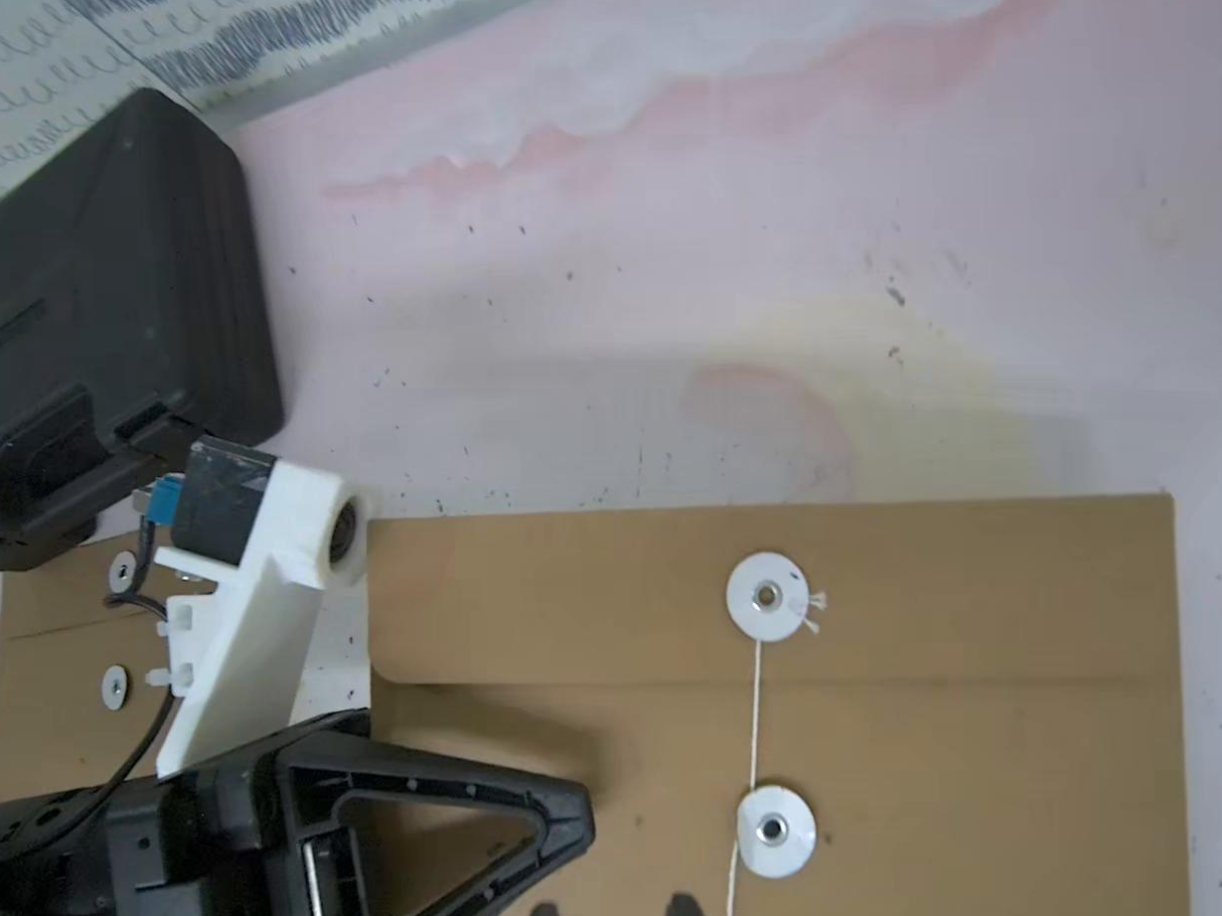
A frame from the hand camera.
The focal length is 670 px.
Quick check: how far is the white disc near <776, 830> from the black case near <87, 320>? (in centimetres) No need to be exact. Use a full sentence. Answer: The actual distance between the white disc near <776, 830> and the black case near <87, 320> is close to 40 centimetres.
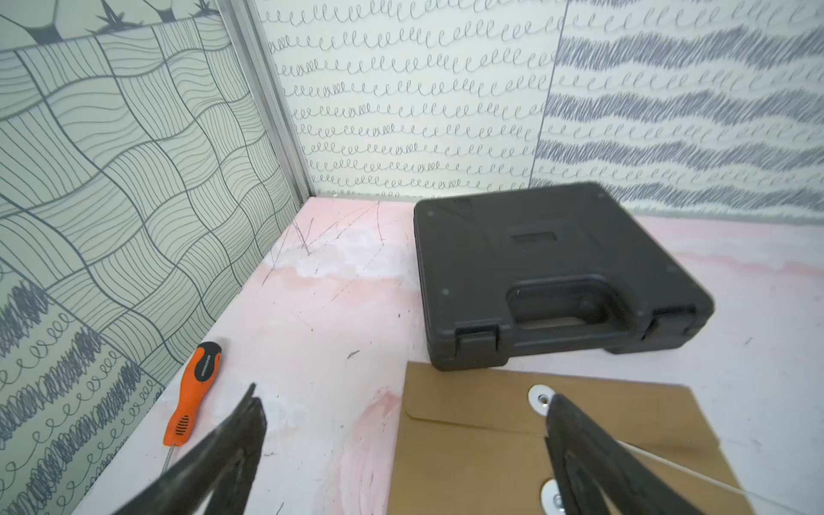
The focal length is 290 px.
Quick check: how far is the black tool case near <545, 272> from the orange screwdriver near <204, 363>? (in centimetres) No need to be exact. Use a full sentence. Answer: The actual distance between the black tool case near <545, 272> and the orange screwdriver near <204, 363> is close to 33 centimetres.
